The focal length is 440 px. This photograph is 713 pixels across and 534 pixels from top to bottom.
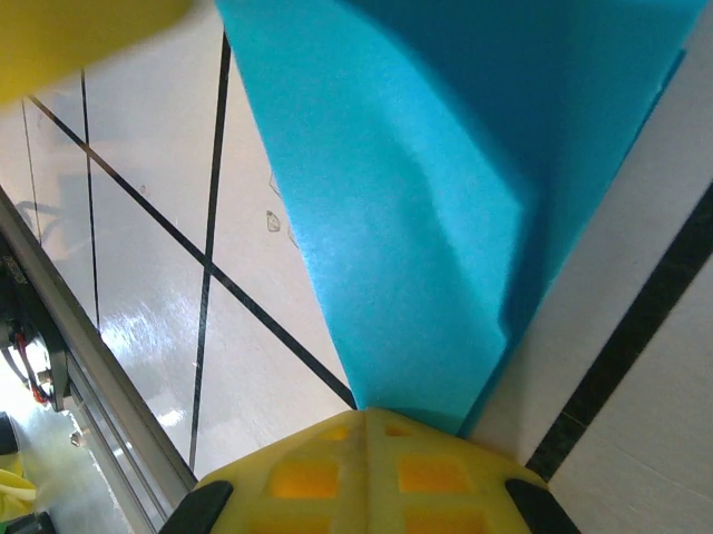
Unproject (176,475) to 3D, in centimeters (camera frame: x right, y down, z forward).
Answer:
(-8.9, 10.1, 21.6)

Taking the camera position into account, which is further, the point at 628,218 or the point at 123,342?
the point at 123,342

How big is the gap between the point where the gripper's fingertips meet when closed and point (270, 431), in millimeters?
44

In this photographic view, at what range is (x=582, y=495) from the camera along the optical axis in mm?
66

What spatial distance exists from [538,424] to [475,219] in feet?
0.110

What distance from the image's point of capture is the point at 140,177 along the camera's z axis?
0.499 feet

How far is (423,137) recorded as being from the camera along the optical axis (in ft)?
0.223

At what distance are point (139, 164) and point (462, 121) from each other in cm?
12.7

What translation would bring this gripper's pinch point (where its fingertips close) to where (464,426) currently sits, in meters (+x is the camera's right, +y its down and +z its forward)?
(0.017, -0.007, -0.016)

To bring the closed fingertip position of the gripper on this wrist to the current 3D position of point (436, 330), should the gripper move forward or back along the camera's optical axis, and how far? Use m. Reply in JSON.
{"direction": "back", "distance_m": 0.018}

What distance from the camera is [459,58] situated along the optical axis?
6.1 cm

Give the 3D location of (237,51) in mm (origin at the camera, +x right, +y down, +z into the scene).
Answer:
(-25, -47, 94)

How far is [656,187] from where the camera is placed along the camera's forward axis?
0.168ft

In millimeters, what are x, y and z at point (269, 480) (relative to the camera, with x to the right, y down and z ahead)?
(-13, 31, 65)

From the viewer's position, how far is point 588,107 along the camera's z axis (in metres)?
0.052

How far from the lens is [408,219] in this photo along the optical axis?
74mm

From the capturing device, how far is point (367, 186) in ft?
0.258

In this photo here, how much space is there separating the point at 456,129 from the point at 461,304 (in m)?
0.027

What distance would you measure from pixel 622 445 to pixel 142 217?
0.157 m

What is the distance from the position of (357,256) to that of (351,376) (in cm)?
2.6

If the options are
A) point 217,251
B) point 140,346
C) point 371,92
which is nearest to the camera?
point 371,92

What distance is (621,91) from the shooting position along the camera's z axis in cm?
5.0

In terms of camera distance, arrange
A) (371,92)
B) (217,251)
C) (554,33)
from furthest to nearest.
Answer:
(217,251) > (371,92) > (554,33)

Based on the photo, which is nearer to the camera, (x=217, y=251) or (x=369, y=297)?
(x=369, y=297)

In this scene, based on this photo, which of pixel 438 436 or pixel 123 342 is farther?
pixel 123 342

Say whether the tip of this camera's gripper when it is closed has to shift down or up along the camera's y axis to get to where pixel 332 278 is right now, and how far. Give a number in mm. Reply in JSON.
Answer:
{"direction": "up", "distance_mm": 33}

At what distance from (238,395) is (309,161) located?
8.1cm
